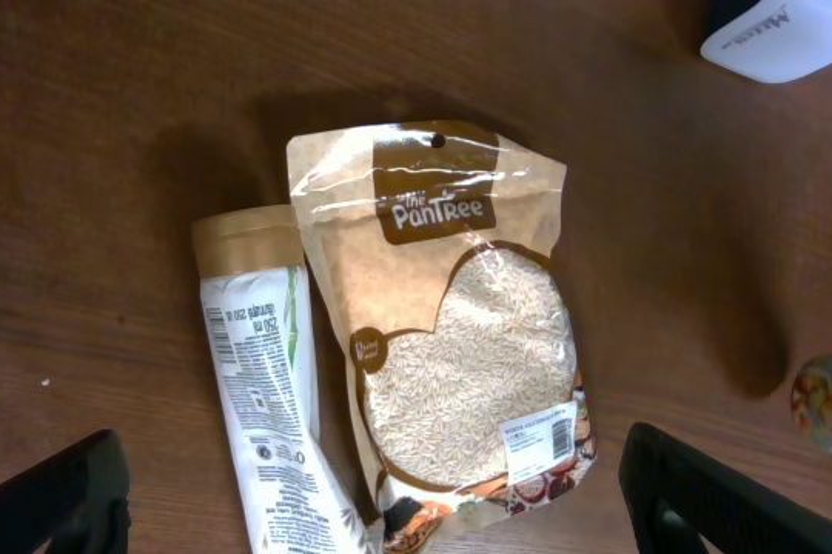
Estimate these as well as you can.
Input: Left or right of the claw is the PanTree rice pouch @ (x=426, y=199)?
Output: right
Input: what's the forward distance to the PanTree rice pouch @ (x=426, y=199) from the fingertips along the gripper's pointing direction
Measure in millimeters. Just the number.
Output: 193
